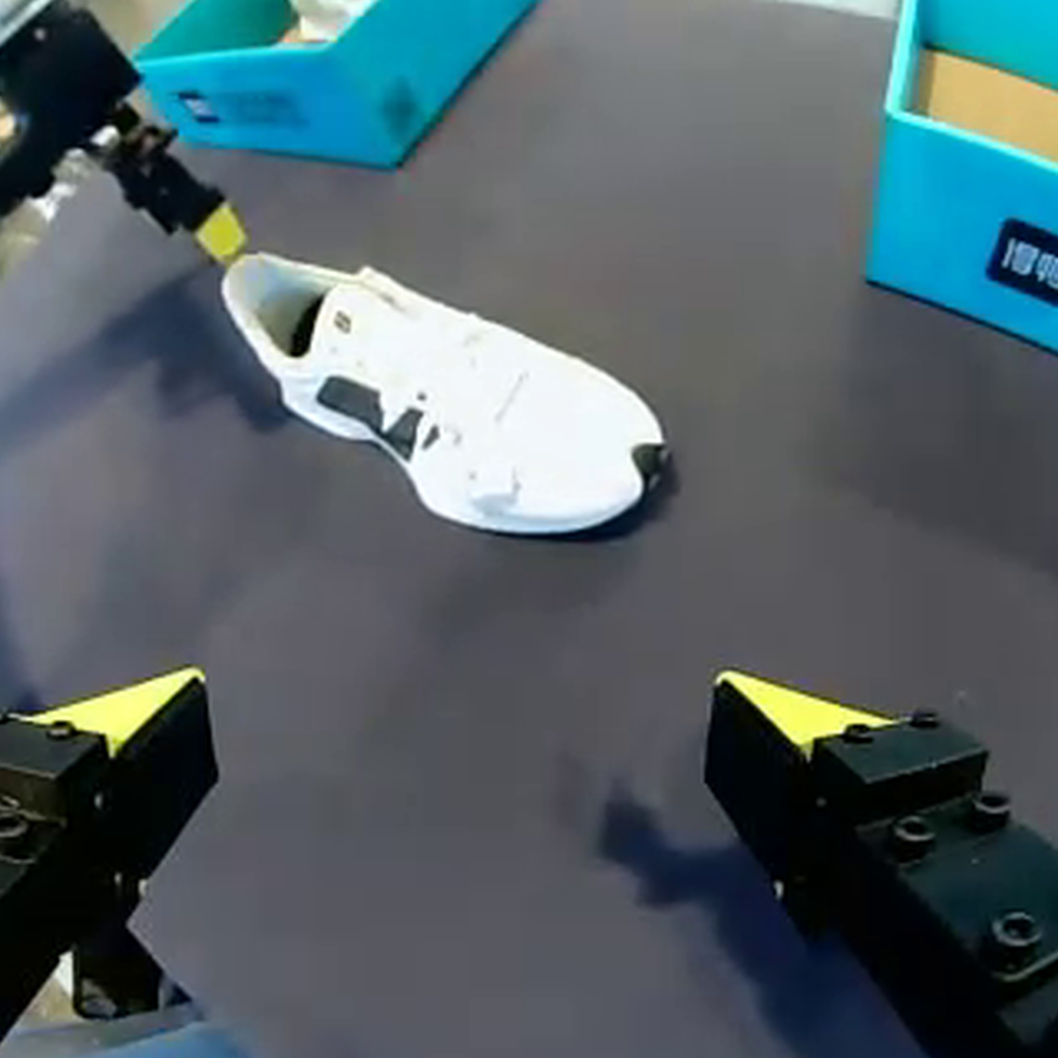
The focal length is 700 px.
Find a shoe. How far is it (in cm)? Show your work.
Pixel: (467, 398)
Endpoints: (403, 469), (470, 315)
Size in pixels = sqrt((470 - 403)^2 + (469 - 315)^2) = 168 px
Real size: about 9.8 cm
Depth = focal length * real size / size in pixels = 700 * 9.8 / 168 = 40.8 cm
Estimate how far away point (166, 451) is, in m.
0.547
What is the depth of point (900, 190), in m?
0.315
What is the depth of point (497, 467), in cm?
36.7
